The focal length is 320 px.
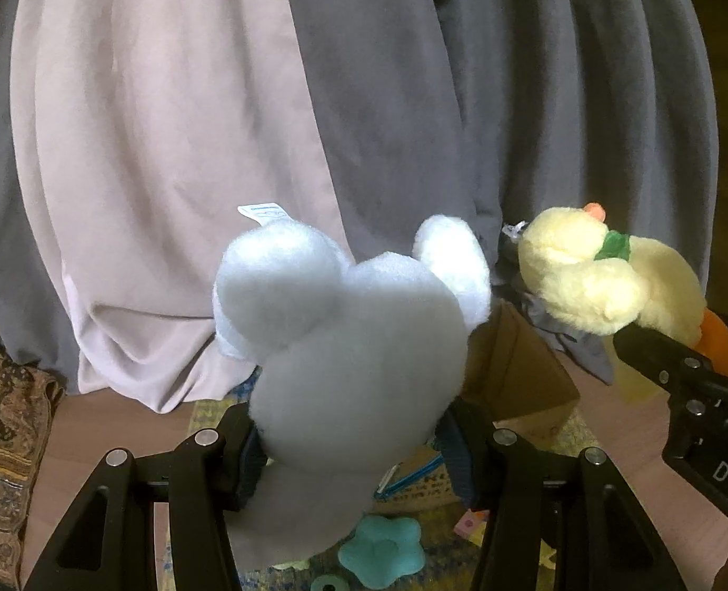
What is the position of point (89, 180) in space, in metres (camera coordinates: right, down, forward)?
(-0.280, -0.119, 0.226)

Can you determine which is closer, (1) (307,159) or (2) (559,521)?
(2) (559,521)

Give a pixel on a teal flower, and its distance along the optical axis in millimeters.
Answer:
(382, 549), 221 millimeters

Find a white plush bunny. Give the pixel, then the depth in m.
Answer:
(353,347), 0.081 m

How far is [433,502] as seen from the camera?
25.8 centimetres

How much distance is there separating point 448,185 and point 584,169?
26.2 cm

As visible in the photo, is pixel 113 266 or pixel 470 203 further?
pixel 470 203

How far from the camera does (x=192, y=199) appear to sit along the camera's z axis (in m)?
0.338

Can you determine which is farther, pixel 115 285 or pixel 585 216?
pixel 115 285

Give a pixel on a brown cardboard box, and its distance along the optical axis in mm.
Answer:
[517, 373], 302 mm

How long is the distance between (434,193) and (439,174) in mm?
26

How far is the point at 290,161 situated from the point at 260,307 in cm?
35.8

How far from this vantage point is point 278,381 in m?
0.080

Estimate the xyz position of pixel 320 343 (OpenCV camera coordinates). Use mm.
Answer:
(-11, 12, 81)

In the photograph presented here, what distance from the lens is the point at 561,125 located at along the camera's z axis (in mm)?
287

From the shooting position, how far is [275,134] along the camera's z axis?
0.350 meters

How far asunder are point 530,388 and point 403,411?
25.2cm

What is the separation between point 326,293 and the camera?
0.085 metres

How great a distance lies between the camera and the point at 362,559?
0.214 m

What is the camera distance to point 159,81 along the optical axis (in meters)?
0.247
